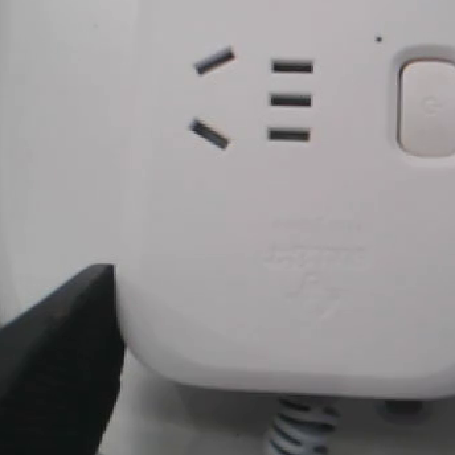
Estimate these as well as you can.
- Suppose each object is pasted where the other one was. Is the switch located at <430, 83> now to the left or right of the power strip located at <320, 240>?
- Left.
- Between the power strip located at <320, 240> and the switch located at <430, 83>, which has the smaller pixel column number, counting from the image's left edge: the power strip located at <320, 240> or the switch located at <430, 83>?
- The power strip.
